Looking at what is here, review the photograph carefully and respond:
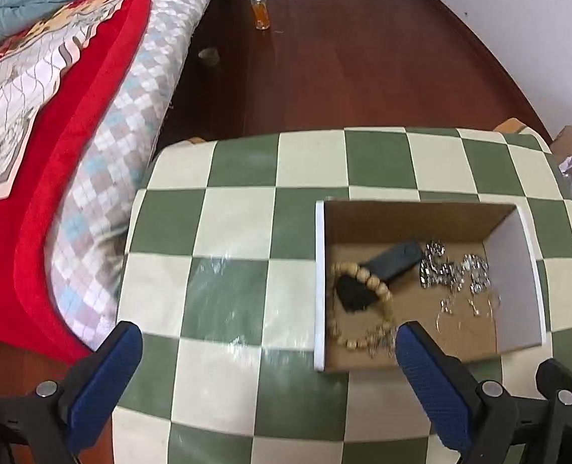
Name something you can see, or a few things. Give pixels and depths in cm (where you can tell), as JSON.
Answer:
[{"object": "red blanket", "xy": [54, 152], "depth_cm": 31.5}, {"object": "wooden bead bracelet", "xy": [383, 294]}, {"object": "open cardboard box", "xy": [319, 284], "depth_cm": 19.7}, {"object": "green-and-cream checkered table", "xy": [235, 304], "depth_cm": 26.7}]

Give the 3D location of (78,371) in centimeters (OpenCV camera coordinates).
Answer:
(-6.1, 4.2, 7.0)

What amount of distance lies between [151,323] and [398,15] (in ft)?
5.841

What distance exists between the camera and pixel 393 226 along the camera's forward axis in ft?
0.822

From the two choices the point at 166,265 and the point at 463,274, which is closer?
the point at 463,274

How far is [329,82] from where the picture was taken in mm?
1032

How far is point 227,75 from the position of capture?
1097 mm

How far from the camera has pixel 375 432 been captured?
0.208 m

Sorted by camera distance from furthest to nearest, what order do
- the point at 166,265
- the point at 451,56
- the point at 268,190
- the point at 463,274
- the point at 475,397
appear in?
1. the point at 451,56
2. the point at 268,190
3. the point at 166,265
4. the point at 463,274
5. the point at 475,397

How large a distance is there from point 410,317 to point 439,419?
0.186 metres

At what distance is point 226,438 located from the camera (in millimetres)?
215

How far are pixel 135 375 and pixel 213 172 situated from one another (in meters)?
0.230

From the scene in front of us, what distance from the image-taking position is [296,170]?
32.3cm

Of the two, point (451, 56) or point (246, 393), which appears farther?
point (451, 56)

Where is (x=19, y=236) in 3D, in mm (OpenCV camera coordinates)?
(-304, 5, 256)

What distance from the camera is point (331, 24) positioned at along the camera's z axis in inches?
48.97

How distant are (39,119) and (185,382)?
1.433 feet

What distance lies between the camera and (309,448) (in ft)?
0.681
